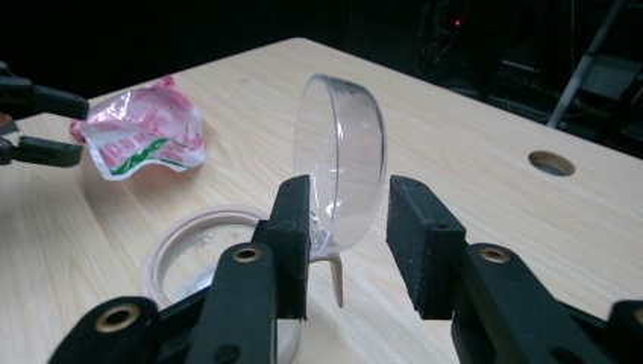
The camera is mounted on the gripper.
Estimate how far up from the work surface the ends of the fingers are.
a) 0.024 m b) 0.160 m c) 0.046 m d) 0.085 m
b
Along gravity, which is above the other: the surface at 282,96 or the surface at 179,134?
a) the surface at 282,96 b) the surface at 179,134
b
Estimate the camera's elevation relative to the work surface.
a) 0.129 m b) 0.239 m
b
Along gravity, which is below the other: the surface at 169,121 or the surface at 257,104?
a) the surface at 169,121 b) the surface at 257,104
b
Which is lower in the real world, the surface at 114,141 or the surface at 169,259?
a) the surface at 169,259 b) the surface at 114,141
b
